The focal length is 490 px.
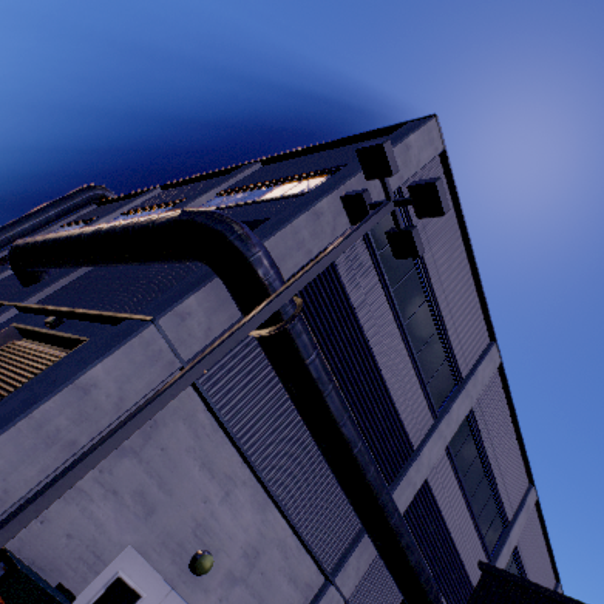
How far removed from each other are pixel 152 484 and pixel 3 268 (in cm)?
1946

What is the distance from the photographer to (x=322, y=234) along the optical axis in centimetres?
1129

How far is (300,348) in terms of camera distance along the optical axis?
924cm

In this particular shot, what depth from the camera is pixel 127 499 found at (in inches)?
340

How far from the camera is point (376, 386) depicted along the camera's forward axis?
13053 millimetres

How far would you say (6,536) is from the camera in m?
5.66

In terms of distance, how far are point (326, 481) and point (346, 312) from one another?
4.19 m

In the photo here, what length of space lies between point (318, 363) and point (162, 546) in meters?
4.40

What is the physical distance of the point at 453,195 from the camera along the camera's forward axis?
15091 mm

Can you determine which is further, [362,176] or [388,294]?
[388,294]

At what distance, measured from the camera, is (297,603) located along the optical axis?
37.1ft

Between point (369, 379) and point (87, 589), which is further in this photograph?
point (369, 379)

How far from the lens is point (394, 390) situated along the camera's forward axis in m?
13.6

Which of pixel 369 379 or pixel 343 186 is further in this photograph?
pixel 369 379

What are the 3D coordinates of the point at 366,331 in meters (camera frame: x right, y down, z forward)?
(1.75, 0.78, 12.73)

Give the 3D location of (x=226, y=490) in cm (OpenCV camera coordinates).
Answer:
(-149, 384, 996)

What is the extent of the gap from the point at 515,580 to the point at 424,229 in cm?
966

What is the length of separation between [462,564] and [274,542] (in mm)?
9646

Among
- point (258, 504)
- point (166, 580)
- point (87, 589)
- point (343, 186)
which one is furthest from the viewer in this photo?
point (343, 186)

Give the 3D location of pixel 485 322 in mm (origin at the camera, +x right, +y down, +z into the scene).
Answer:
(6606, 722, 16966)

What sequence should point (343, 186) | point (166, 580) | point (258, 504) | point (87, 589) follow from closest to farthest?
1. point (87, 589)
2. point (166, 580)
3. point (258, 504)
4. point (343, 186)

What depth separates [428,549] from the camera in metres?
15.1

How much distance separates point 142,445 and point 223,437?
1.63 m
